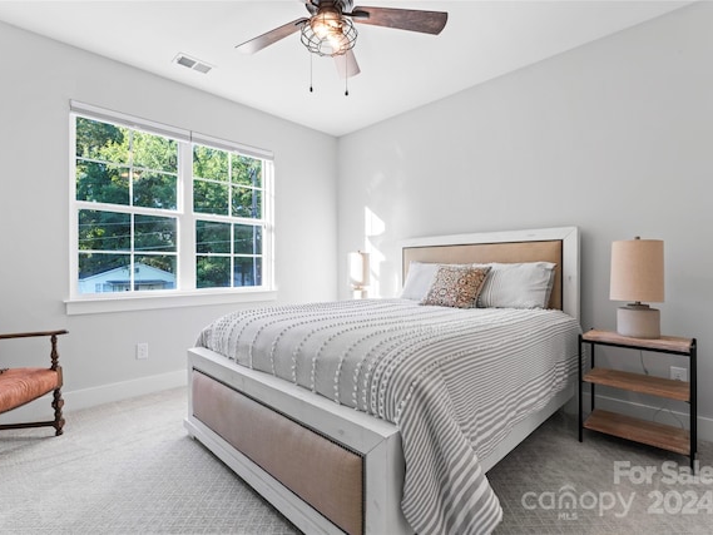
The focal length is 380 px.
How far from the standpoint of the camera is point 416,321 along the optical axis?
2039 millimetres

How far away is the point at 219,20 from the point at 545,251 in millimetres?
2865

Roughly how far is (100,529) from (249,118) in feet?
11.7

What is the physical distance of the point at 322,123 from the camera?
14.5ft

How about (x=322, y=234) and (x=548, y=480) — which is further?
(x=322, y=234)

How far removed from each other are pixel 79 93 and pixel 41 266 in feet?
4.37

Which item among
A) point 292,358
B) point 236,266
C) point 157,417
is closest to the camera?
point 292,358

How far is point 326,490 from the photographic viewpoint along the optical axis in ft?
4.49

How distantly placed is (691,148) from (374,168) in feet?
9.03

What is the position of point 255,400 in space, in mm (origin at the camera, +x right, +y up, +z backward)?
(-482, -629, -1786)

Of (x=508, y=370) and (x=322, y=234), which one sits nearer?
(x=508, y=370)

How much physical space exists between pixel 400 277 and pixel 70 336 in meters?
2.95

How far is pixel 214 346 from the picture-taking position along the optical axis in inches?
89.6

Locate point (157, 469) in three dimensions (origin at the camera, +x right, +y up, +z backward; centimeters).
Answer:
(-105, -106, -197)

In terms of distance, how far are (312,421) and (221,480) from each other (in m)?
0.81

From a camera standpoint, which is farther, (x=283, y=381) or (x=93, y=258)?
(x=93, y=258)

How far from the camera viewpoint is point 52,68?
2.68 metres

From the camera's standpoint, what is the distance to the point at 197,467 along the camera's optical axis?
1.99 metres

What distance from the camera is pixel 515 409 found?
1847 mm

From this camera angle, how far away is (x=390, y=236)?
4291 mm

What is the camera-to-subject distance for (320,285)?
469cm

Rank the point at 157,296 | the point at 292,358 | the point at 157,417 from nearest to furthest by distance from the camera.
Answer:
the point at 292,358
the point at 157,417
the point at 157,296

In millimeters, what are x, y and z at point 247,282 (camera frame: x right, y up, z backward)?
(-1176, -161, -4051)
